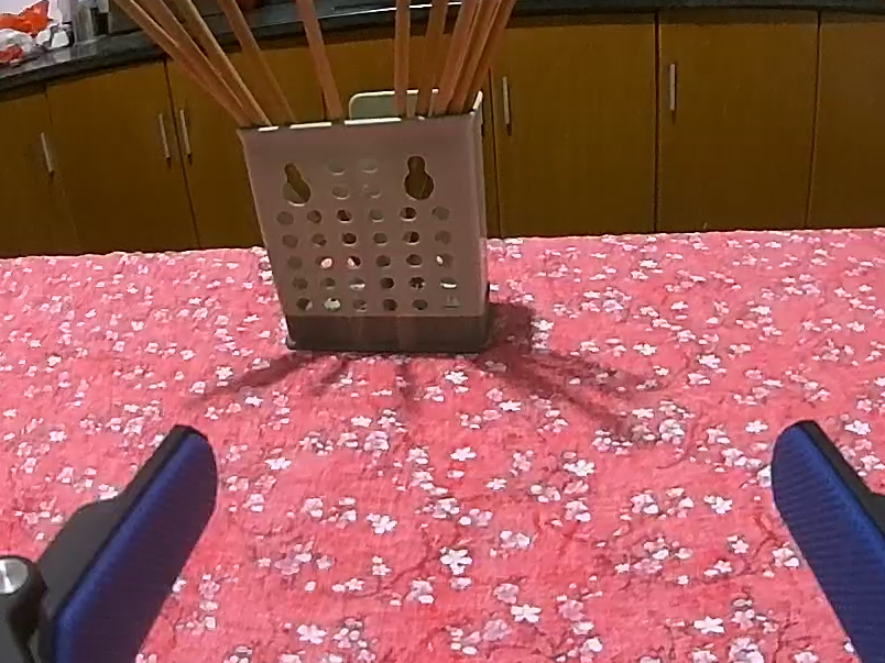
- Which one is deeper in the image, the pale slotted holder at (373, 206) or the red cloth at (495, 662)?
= pale slotted holder
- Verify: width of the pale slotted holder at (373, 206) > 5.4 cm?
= yes
